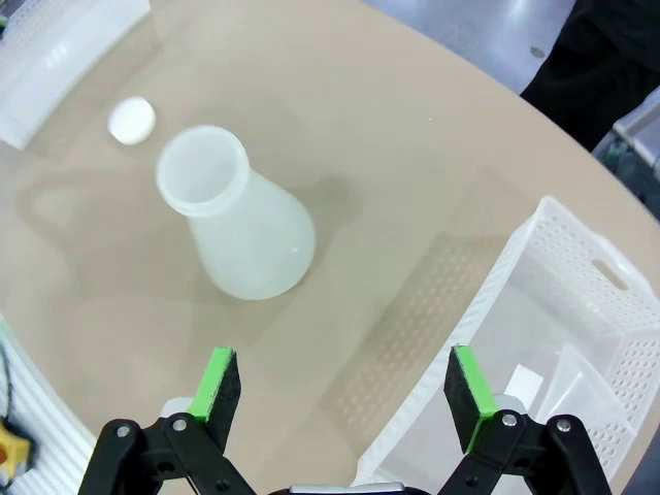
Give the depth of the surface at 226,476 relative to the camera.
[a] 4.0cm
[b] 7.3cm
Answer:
b
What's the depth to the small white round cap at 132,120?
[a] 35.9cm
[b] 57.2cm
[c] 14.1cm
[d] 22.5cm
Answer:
a
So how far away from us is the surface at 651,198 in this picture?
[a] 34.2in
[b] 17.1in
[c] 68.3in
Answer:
a
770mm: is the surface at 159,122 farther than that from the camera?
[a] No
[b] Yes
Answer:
a
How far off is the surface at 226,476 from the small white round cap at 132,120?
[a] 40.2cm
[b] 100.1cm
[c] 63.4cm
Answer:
a
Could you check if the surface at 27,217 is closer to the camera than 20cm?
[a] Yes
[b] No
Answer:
b
